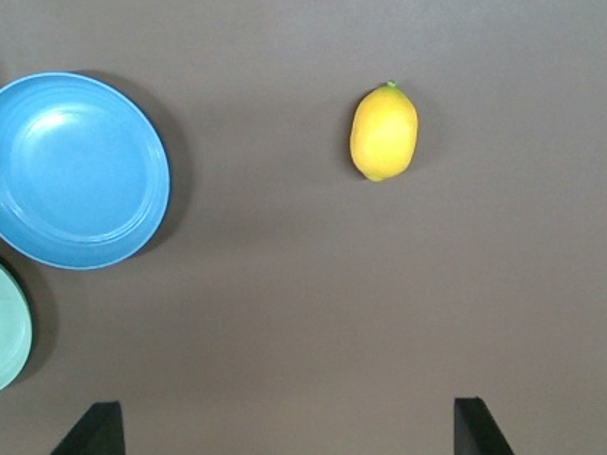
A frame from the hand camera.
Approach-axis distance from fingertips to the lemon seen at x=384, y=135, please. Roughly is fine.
about 35 cm
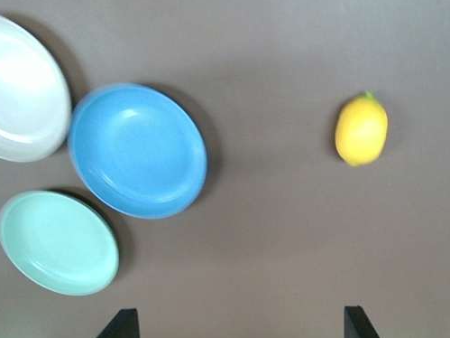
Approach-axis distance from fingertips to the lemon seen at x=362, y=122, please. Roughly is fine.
about 26 cm
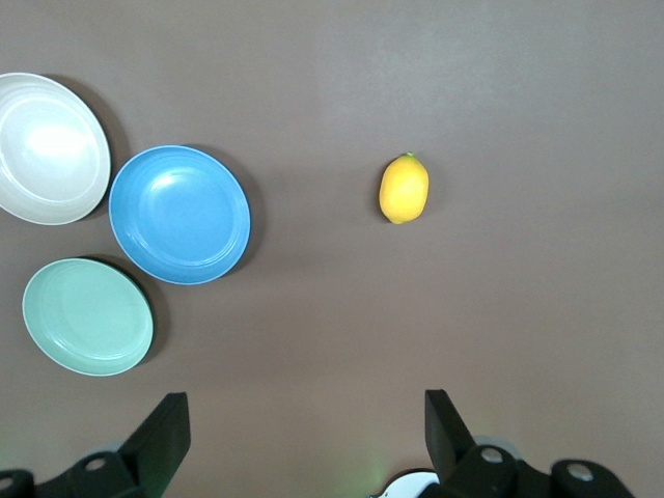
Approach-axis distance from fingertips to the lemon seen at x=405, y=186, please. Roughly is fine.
about 34 cm
